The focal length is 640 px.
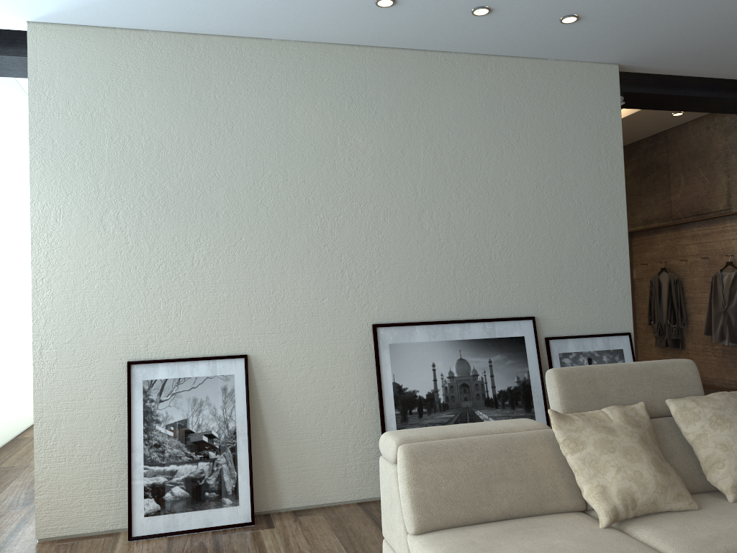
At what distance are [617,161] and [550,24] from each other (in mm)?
1231

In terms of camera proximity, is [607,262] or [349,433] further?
[607,262]

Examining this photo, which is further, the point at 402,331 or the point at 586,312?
the point at 586,312

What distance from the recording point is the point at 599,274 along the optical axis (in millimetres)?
4664

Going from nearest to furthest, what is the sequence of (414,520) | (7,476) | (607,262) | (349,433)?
(414,520) < (349,433) < (607,262) < (7,476)

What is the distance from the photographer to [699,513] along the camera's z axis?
2530mm

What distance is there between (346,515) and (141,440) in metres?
1.29

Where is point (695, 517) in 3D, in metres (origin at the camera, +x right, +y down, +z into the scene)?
(1.28, 0.94, 2.49)

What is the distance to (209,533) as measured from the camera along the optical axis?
363 cm

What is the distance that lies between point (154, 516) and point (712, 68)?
200 inches

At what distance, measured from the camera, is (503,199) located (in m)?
4.49

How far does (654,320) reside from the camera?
23.3 ft

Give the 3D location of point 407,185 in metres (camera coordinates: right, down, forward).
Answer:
(0.26, -0.61, 4.30)

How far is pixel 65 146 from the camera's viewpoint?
3751mm

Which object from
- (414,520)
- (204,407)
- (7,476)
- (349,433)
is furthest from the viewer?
(7,476)

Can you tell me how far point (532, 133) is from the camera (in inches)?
180

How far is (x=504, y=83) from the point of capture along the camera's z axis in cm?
454

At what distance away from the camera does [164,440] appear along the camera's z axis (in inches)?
147

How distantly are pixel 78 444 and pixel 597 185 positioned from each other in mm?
3872

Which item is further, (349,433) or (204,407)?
(349,433)

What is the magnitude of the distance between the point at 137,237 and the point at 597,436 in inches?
109

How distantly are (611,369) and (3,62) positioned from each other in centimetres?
403

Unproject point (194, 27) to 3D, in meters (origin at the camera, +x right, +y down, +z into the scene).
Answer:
(-1.06, -1.52, 3.90)
